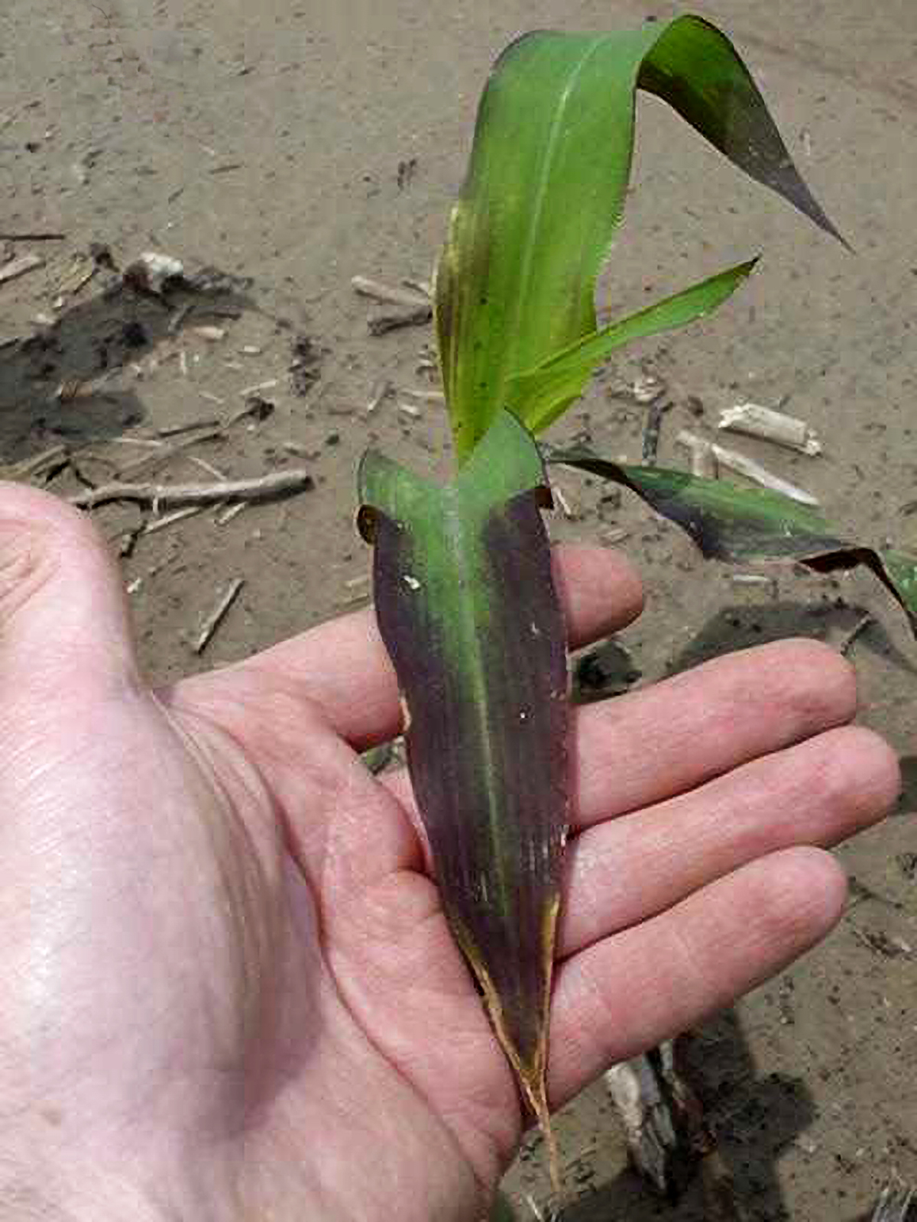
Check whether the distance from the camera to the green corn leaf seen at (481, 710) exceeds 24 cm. yes
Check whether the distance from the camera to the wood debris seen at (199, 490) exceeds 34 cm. yes
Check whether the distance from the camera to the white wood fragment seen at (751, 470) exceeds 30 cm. yes
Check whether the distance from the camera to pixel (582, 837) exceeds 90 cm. no
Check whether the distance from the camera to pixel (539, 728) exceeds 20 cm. yes
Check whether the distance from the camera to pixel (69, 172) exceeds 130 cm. no
